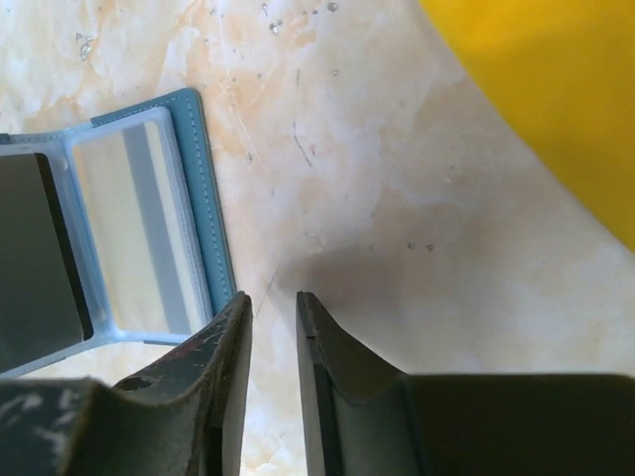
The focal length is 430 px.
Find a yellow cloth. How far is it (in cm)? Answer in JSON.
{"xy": [585, 66], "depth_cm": 7.0}
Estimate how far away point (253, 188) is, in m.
0.155
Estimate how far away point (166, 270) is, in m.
0.176
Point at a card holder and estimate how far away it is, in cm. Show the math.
Pixel: (49, 250)
Edges: (24, 135), (60, 359)
Apparent size = sqrt((60 - 24)**2 + (359 - 135)**2) = 227 px
Real size ~ 9.9 cm
Depth = focal length * real size / apparent size = 430 * 9.9 / 227 = 18.8 cm
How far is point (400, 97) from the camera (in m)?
0.120
